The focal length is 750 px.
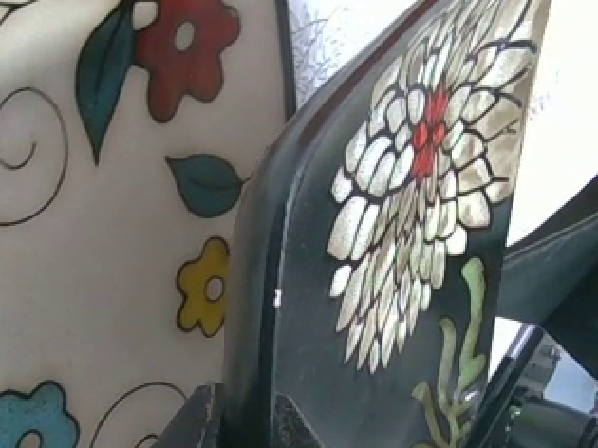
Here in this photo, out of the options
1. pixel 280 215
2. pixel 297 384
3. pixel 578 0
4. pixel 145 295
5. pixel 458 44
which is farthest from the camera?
pixel 578 0

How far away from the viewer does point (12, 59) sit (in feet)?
0.557

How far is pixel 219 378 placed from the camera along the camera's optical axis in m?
0.259

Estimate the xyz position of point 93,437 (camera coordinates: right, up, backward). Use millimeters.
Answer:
(-62, -64, -216)

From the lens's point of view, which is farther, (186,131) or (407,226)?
(186,131)

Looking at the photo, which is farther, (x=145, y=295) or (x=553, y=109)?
(x=553, y=109)

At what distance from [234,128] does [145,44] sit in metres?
0.045

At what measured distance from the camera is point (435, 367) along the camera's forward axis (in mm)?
237

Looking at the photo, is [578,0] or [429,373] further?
[578,0]

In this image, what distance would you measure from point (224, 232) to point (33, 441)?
90 mm

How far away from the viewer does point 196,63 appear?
0.221 m

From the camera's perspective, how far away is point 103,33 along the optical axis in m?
0.189

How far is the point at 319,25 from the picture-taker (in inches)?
11.29

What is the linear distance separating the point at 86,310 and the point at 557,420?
0.440 m

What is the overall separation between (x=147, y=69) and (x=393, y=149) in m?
0.075

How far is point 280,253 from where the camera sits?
0.127 m

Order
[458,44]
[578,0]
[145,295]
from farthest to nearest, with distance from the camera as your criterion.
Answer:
[578,0] → [145,295] → [458,44]

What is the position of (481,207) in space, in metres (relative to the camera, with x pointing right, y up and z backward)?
(0.055, 0.004, -0.233)

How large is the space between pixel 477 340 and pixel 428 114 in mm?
101

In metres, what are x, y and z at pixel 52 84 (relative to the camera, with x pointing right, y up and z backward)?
(-0.060, 0.034, -0.181)

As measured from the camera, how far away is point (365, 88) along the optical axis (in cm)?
15.3

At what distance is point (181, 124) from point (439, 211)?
3.10 inches

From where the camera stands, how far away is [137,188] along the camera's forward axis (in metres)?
0.213
